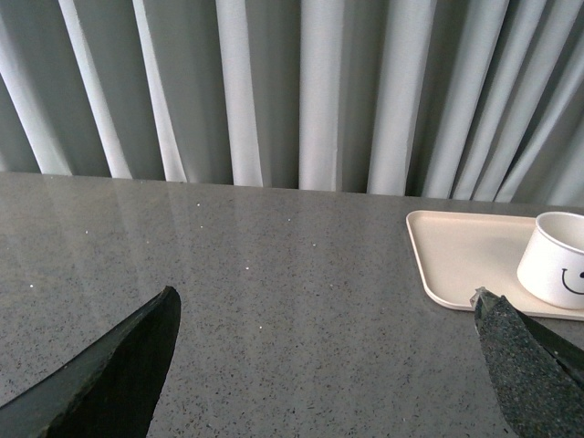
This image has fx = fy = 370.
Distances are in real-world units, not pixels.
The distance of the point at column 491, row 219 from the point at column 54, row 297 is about 65 centimetres.
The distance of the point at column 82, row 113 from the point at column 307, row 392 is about 66 centimetres.
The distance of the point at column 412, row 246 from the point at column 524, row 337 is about 47 centimetres.
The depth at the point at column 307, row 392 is 33 centimetres.
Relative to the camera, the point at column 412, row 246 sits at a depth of 53 centimetres.
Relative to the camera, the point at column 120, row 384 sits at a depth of 7 centimetres.
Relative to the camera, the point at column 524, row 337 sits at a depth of 8 centimetres.
